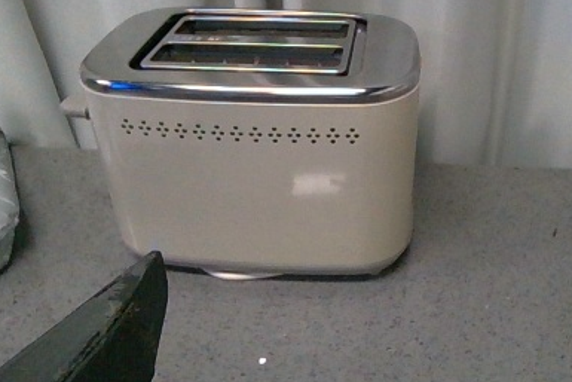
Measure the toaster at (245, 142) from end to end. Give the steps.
Actual size ≈ 23.6 cm
Edge pixels: (97, 142), (415, 142)
Apparent size = 415 - 97 = 318 px
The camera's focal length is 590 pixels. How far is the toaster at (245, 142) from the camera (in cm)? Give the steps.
Depth = focal length * actual size / apparent size = 590 * 23.6 / 318 = 43.8 cm
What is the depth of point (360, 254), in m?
0.468
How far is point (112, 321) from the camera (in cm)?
7.9
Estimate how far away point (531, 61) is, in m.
0.623
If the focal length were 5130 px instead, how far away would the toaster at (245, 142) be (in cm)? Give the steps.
Depth = focal length * actual size / apparent size = 5130 * 23.6 / 318 = 380.7 cm
